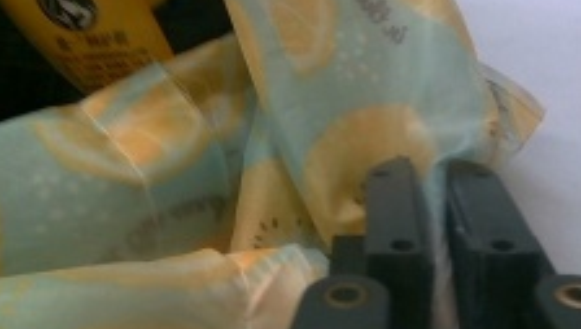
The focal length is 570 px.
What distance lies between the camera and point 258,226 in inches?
4.69

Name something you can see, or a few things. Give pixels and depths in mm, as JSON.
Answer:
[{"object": "bag", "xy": [325, 16], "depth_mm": 114}]

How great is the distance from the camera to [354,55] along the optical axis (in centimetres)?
11.7

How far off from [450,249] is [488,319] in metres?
0.015

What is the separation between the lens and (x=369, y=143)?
0.118 metres

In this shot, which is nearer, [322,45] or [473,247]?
[473,247]

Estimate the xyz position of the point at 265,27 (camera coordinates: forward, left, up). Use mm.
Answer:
(107, 4, 26)

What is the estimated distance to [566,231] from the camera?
17.3cm

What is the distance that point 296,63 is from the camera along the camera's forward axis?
111mm

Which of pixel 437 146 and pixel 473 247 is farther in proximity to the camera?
pixel 437 146

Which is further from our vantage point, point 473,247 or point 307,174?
point 307,174

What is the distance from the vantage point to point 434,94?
0.396 ft

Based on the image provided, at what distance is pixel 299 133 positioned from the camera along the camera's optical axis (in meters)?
0.112

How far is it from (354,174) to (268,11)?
36mm

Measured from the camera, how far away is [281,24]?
109 millimetres

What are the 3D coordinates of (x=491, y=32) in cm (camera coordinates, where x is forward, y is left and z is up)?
(25.9, -9.6, 6.3)

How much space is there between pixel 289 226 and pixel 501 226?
5.1 cm

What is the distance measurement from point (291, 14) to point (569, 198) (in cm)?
12.6
